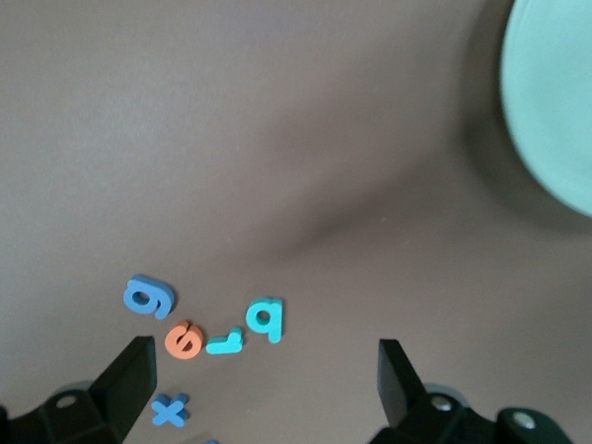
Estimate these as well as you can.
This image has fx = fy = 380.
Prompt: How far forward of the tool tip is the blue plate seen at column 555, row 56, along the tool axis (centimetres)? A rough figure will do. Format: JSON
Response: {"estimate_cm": 8}

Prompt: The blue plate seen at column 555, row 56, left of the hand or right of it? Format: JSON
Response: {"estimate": "right"}

